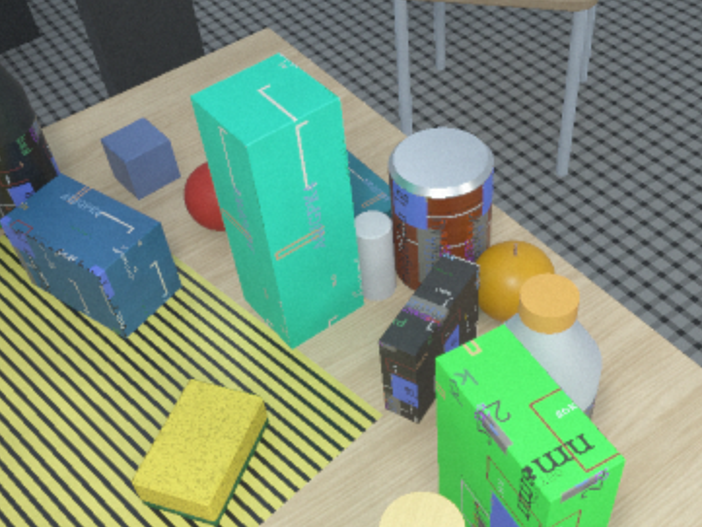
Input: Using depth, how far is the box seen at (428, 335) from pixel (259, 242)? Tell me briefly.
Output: Just about 12.9 cm.
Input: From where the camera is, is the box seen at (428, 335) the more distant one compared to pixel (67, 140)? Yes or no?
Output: no
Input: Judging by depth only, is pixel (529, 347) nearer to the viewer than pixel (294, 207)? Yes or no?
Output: yes
